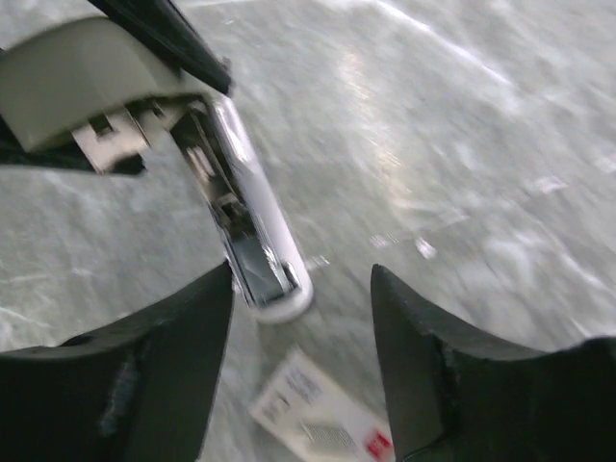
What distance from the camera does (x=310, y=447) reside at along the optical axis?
144mm

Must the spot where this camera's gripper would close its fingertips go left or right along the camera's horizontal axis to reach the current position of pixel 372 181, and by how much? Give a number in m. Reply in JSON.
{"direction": "right", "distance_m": 0.030}

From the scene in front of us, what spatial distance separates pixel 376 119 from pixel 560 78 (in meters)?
0.078

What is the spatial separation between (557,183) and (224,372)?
0.163 meters

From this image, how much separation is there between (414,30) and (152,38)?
13.0 cm

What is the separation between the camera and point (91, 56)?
0.069 metres

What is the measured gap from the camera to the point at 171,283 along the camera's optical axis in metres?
0.175

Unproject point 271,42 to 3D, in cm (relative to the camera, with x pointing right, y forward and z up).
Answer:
(-2.0, 17.9, 8.9)

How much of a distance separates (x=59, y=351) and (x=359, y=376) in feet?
0.393

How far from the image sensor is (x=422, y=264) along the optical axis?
0.523 ft

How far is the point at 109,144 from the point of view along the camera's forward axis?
3.26 inches

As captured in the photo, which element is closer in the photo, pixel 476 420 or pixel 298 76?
pixel 476 420

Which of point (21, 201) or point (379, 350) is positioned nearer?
point (379, 350)

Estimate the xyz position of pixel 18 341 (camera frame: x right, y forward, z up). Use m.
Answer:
(-0.146, 0.185, -0.055)

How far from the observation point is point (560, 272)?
15.1 cm

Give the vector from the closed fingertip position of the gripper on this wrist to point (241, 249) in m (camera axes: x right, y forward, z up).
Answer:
(-0.021, -0.014, 0.011)

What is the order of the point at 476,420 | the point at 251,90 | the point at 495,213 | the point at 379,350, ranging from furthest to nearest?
the point at 251,90
the point at 495,213
the point at 379,350
the point at 476,420

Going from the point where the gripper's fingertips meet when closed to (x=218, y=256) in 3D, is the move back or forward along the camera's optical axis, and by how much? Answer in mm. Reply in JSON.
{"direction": "forward", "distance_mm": 24}

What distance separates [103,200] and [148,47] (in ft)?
0.419

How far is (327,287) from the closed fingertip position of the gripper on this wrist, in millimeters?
20

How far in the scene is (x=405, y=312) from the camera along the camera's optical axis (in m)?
0.097

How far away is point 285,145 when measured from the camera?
173mm

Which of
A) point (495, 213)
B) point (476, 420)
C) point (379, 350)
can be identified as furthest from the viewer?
point (495, 213)

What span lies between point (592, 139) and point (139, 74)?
0.554ft

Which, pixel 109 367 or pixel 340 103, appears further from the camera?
pixel 340 103

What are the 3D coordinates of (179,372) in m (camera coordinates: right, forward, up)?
(-0.033, 0.093, -0.035)

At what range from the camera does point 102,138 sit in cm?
8.0
